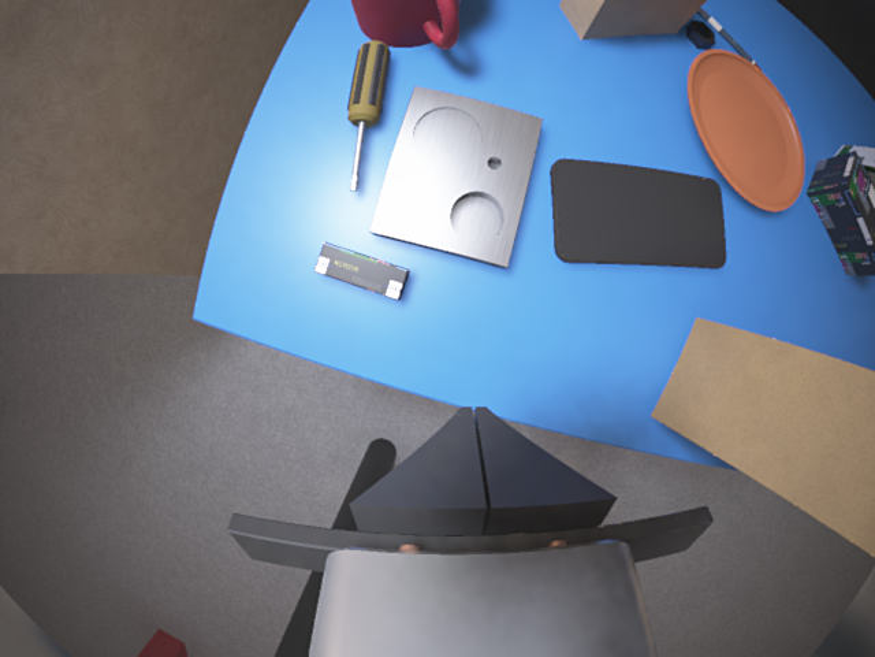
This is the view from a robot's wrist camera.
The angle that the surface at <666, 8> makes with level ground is 90 degrees.
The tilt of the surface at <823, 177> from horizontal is 90 degrees.
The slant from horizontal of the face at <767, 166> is 0 degrees.
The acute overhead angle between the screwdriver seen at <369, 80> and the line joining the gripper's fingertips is 86 degrees.
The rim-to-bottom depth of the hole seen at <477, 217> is 1.3 cm.
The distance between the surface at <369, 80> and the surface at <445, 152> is 7.2 cm.
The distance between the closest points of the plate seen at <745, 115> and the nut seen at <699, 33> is 0.6 cm.
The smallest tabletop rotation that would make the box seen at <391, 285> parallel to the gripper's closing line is 19 degrees.
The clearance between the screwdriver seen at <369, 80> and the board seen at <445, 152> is 1.6 cm.
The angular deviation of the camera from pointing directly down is 6 degrees.
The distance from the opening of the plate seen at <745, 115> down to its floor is 0.9 cm.
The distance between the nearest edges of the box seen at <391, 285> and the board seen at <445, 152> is 1.4 cm.
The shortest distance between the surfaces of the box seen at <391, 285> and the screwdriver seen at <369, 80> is 3.6 cm.
